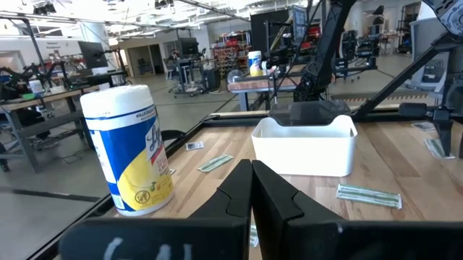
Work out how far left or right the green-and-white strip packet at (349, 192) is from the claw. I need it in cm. right by 18.0
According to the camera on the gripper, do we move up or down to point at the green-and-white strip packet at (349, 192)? down
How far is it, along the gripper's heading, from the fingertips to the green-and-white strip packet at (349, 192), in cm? 23.0
